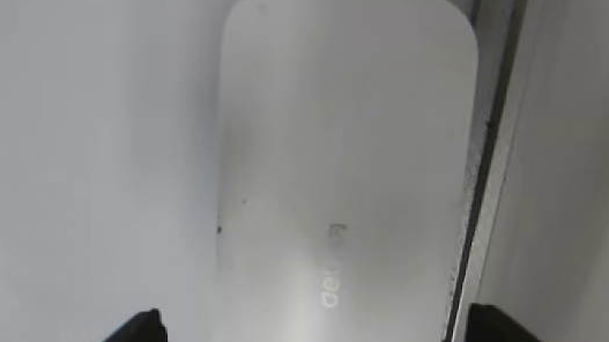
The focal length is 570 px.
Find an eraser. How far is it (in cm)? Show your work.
Pixel: (344, 213)
Edge pixels: (218, 215), (458, 232)
Apparent size = sqrt((458 - 218)**2 + (232 - 215)**2) = 241 px
Real size ~ 6.6 cm
Distance = focal length * real size / apparent size = 570 * 6.6 / 241 = 15.6 cm
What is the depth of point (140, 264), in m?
0.19
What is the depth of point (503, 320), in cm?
11.0
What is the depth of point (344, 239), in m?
0.16
